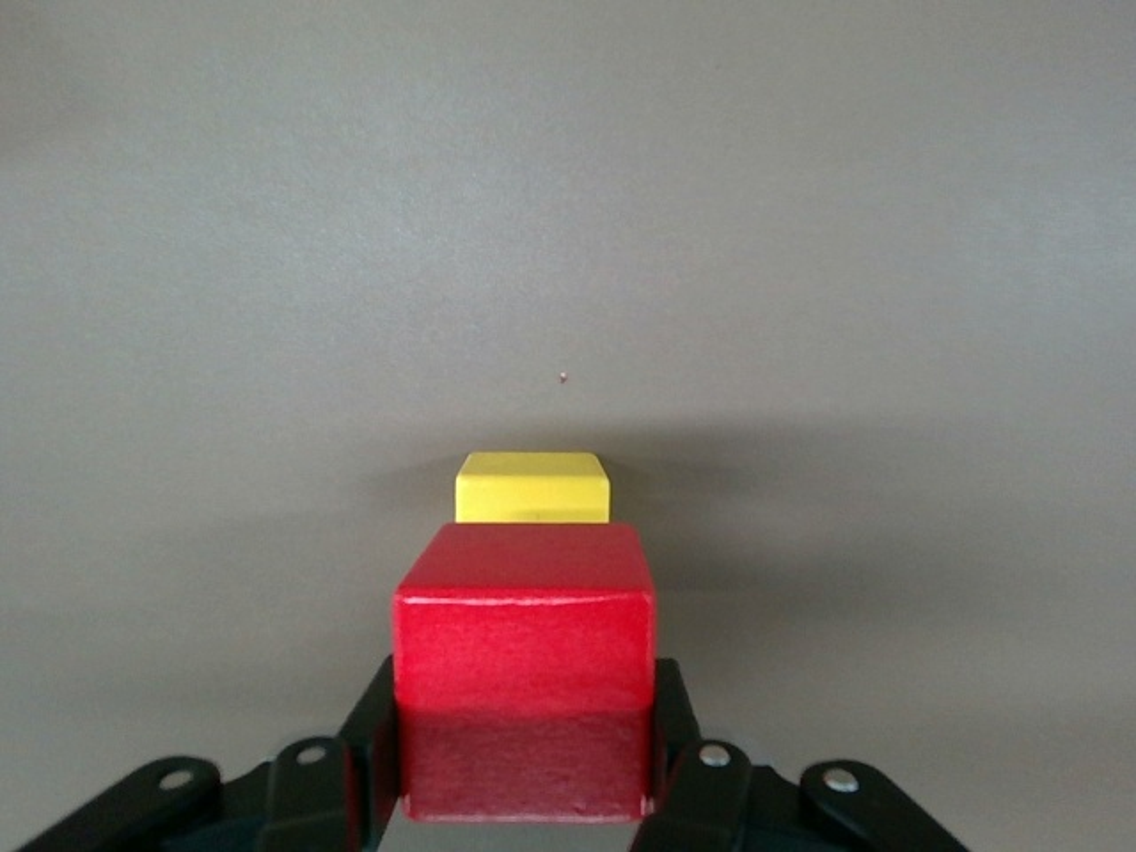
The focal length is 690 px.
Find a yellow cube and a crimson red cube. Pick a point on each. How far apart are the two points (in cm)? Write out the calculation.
Yellow cube: at (531, 489), depth: about 22.1 cm
Crimson red cube: at (524, 666), depth: about 13.9 cm
Gap in the image plane: about 3.0 cm
Depth gap = 22.1 - 13.9 = 8.2 cm
Straight-line distance = sqrt(gap in the image plane^2 + depth gap^2) = sqrt(3.0^2 + 8.2^2) = 8.7 cm
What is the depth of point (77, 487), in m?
0.26
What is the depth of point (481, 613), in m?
0.14
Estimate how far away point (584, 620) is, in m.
0.14
